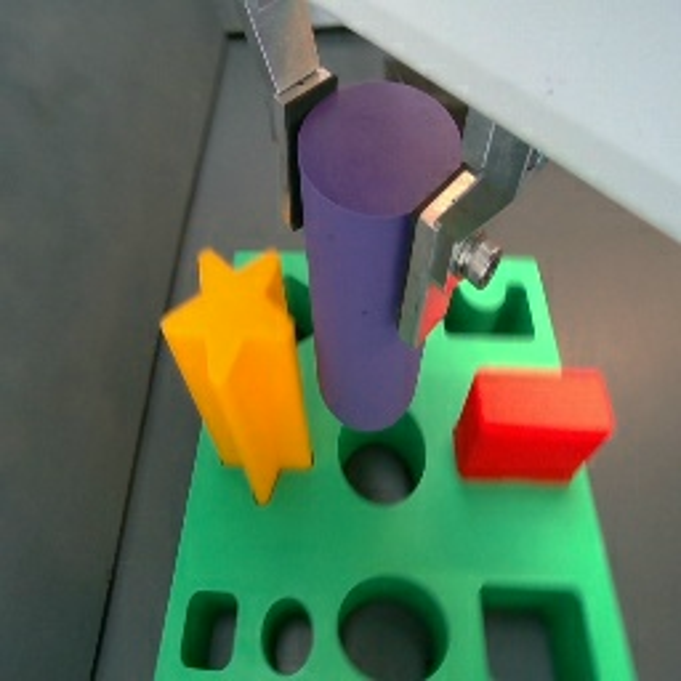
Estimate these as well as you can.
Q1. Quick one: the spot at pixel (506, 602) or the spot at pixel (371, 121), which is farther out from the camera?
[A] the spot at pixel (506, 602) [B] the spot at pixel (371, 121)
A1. A

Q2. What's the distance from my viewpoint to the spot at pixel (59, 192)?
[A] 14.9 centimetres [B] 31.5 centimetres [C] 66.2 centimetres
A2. B

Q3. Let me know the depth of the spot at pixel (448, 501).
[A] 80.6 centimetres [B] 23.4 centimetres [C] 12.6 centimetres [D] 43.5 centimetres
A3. B

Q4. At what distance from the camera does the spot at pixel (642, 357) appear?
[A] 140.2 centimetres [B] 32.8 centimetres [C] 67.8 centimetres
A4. B

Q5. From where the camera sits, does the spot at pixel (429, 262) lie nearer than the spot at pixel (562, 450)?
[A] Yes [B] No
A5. A

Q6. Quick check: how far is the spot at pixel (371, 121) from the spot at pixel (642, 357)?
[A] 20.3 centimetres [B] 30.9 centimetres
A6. B

